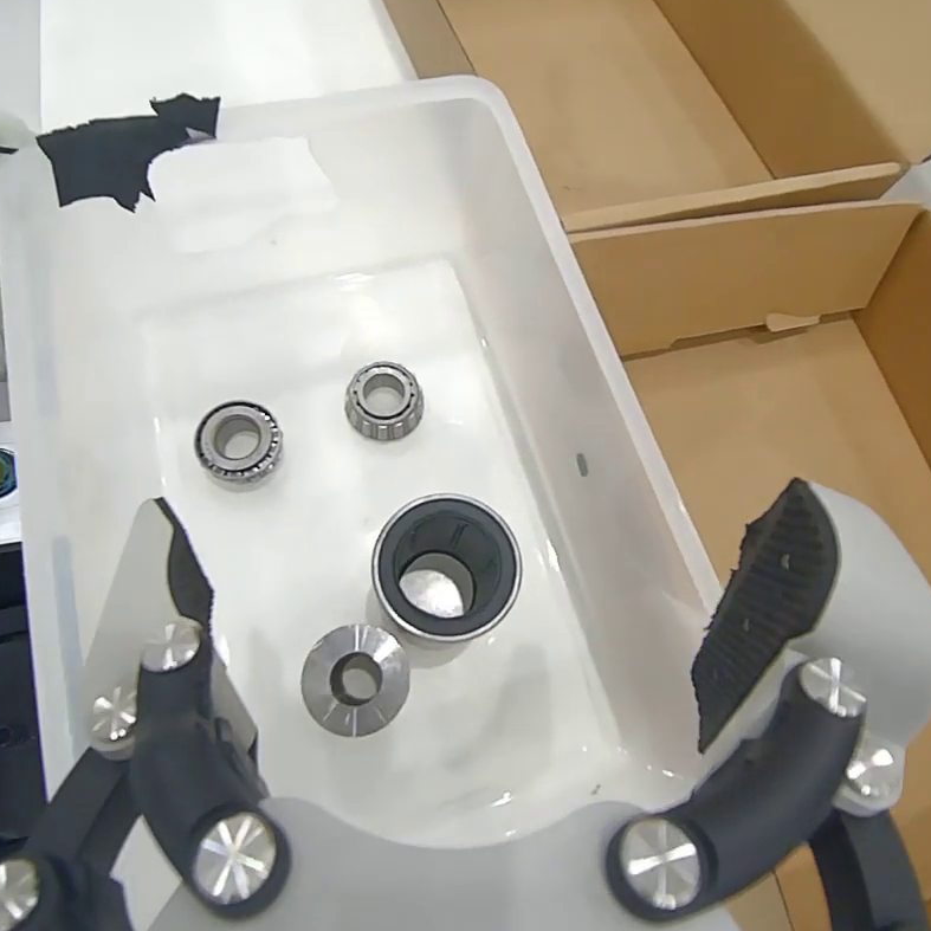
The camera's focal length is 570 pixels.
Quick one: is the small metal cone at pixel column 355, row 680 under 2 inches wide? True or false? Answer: True
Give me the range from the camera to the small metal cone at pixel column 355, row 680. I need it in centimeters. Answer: 19.7
